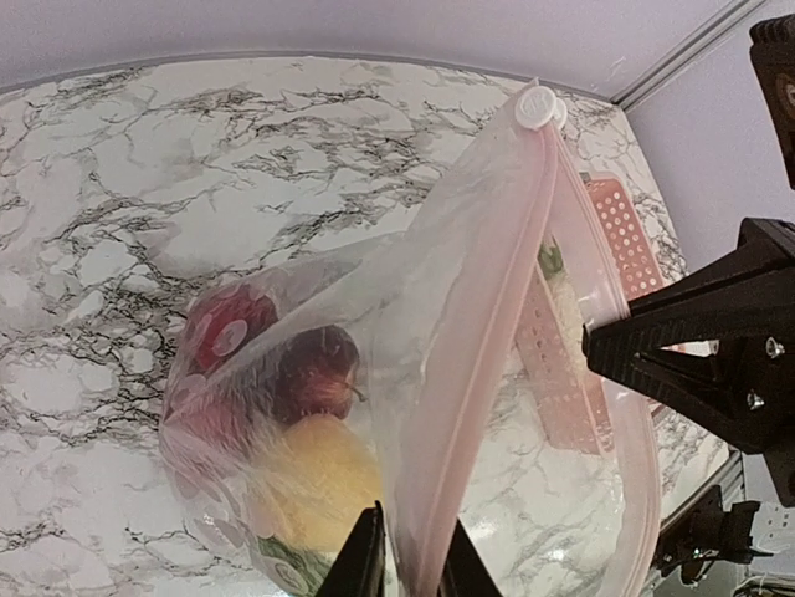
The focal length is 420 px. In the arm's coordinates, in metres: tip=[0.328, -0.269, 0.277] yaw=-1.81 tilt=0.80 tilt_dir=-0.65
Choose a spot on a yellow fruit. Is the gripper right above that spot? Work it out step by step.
Yellow fruit: pixel (318, 479)
Where the gripper would land: (323, 474)
Offset right in the picture ≈ -0.001 m
Offset up in the picture ≈ -0.002 m
Picture right, in the arm's axes = (cos(yaw), sin(yaw)) = (cos(-1.81), sin(-1.81)) = (-0.237, -0.972)
Picture up, in the arm's axes = (-sin(yaw), cos(yaw)) = (0.972, -0.237)
Move = offset right · picture right + offset up · picture up = -0.001 · (-0.237, -0.972) + (-0.002) · (0.972, -0.237) = (-0.002, 0.001) m
New position = tip + move = (0.328, -0.269) + (-0.002, 0.001) = (0.326, -0.268) m
Length of the move = √((-0.002)² + 0.001²) = 0.002 m
Lined up (within 0.02 m)? 0.002 < 0.02, so yes
